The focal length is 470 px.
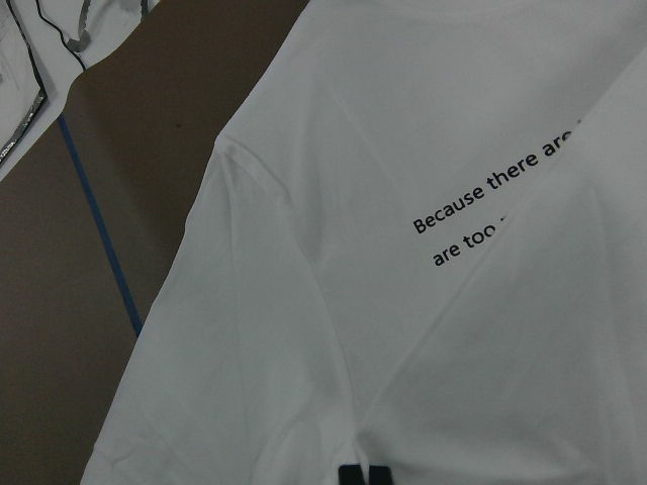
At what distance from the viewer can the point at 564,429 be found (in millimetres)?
217

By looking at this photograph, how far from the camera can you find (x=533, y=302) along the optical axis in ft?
0.714

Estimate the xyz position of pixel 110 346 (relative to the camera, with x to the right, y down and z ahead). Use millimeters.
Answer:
(-187, 92, 408)

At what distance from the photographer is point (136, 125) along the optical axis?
417 millimetres

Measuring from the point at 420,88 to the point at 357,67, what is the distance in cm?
4.9

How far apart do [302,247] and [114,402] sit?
22.3cm

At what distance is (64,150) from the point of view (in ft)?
1.521

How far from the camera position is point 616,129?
223 millimetres

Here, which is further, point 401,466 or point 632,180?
point 632,180

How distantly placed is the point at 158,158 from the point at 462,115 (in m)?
0.255

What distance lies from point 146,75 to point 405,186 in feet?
0.881

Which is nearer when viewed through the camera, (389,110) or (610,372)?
(610,372)

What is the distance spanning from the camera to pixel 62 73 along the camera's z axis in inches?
25.81

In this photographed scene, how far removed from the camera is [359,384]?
297mm

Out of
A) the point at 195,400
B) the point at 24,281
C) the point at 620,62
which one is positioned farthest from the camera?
the point at 24,281

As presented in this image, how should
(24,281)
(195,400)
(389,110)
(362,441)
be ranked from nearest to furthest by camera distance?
(362,441), (389,110), (195,400), (24,281)

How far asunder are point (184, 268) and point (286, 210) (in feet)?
0.340

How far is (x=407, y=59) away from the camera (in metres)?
0.303

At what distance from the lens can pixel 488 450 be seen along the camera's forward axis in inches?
7.92

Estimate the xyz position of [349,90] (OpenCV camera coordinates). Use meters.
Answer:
(0.017, -0.103, 0.320)

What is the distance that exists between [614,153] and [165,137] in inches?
12.98

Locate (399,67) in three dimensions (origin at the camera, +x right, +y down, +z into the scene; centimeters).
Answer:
(4.9, -11.4, 30.5)
